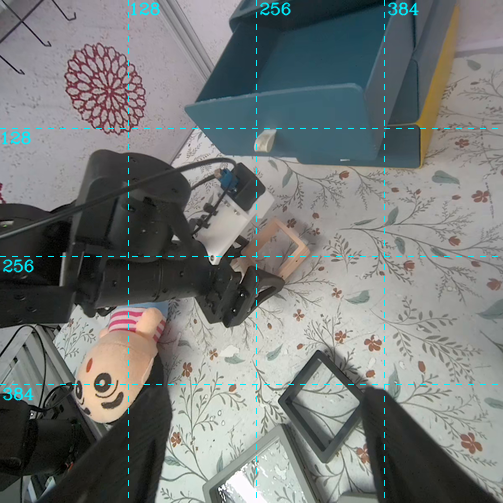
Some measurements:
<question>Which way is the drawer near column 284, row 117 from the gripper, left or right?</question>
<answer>right</answer>
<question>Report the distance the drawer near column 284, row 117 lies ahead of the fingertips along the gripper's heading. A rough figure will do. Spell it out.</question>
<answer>nineteen centimetres</answer>
